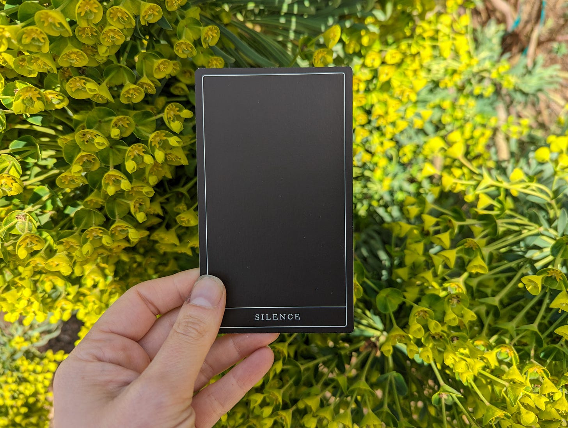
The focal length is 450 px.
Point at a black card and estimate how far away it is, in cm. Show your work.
Position in the image: (277, 197)
Edges: (266, 69), (288, 330)
Apparent size = √((288 − 266)² + (330 − 69)²) = 262 px
Real size ≈ 11.9 cm
Depth = focal length × real size / apparent size = 450 × 11.9 / 262 = 20.4 cm
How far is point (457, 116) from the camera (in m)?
0.271
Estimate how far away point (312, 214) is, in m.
0.204
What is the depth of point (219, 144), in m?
0.201
